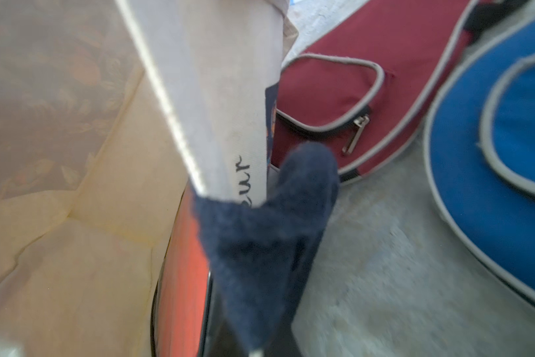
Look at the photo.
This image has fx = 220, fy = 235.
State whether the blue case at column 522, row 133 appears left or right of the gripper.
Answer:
right
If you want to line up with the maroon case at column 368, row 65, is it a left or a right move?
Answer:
right
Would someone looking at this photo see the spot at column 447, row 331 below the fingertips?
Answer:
yes
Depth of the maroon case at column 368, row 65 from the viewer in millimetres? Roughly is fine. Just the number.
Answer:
181
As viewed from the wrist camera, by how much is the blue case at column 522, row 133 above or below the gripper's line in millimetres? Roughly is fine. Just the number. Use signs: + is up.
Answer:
+50
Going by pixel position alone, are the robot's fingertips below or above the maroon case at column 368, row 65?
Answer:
below
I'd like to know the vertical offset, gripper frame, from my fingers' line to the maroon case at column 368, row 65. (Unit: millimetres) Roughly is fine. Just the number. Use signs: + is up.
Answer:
+71
